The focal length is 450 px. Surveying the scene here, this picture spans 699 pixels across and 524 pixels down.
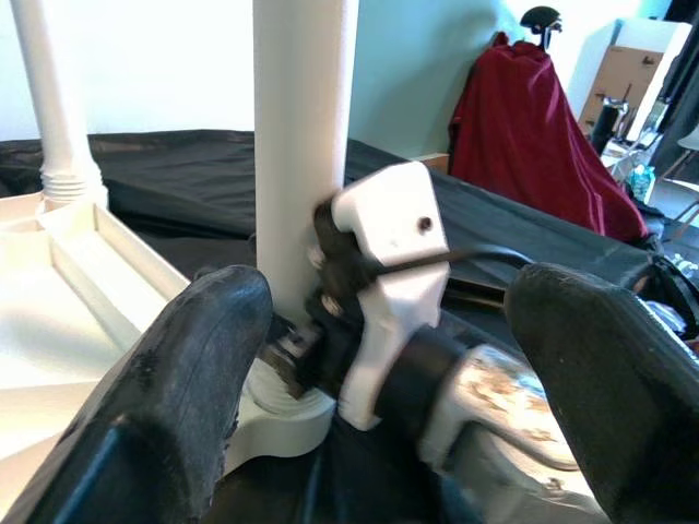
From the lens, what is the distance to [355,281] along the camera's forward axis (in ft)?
0.575

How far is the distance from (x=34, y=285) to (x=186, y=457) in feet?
1.155

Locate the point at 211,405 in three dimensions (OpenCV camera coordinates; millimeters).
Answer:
(-22, 22, 68)

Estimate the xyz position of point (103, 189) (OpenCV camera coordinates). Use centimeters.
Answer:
(-23.8, -6.9, 41.4)

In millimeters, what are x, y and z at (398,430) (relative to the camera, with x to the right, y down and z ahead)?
(20, 77, 201)

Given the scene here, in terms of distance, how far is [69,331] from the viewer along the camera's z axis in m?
0.297

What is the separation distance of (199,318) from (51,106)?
39.7cm

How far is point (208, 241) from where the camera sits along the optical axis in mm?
431

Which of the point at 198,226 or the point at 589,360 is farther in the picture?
the point at 198,226

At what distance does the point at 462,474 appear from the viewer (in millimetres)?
190

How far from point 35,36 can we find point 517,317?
42.5cm

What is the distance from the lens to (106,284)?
0.336m

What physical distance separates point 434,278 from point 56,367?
24.1cm

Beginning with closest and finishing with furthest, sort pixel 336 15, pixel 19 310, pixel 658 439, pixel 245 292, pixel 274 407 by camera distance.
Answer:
pixel 658 439, pixel 245 292, pixel 336 15, pixel 274 407, pixel 19 310

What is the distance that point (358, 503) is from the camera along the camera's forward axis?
9.34 inches

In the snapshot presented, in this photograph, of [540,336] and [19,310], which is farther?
[19,310]

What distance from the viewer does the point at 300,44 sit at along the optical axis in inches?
6.42

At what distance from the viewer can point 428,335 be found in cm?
19.5

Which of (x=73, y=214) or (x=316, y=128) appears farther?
(x=73, y=214)

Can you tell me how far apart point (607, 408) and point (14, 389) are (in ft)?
0.970

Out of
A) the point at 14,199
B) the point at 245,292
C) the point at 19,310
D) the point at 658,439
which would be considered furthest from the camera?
the point at 14,199

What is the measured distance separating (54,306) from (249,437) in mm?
191

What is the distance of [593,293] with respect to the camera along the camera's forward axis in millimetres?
78
